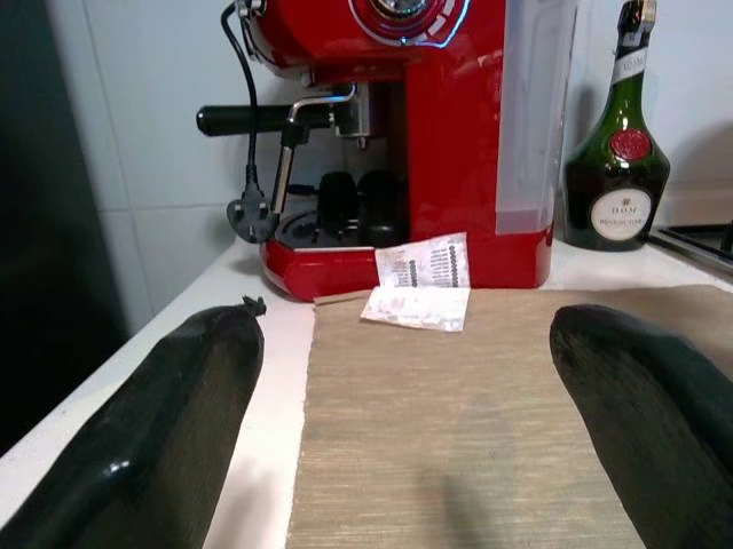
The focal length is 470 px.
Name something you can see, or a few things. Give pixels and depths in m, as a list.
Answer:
- green bottle [623,149]: 0.456 m

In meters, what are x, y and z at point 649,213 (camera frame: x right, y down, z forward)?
(0.286, -0.062, 0.467)

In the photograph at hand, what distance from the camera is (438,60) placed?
0.327 m

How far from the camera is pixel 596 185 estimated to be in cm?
46.7

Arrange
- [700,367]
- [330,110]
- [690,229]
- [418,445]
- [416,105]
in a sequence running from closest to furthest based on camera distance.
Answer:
[700,367], [418,445], [416,105], [330,110], [690,229]

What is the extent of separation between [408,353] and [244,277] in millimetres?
219

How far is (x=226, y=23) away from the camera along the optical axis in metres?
0.400

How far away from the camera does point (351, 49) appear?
1.063ft

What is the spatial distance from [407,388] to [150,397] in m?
0.202

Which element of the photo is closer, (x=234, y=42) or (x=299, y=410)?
(x=299, y=410)

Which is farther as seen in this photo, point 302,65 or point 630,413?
point 302,65

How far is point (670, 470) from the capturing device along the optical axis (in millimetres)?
66

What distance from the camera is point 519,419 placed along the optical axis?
223 mm

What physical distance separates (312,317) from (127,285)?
0.387 metres

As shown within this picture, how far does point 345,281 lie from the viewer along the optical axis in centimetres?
37.3

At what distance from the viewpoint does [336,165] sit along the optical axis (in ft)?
1.872

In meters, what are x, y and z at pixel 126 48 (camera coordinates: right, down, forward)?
(-0.276, -0.259, 0.530)

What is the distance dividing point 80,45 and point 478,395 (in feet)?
1.895
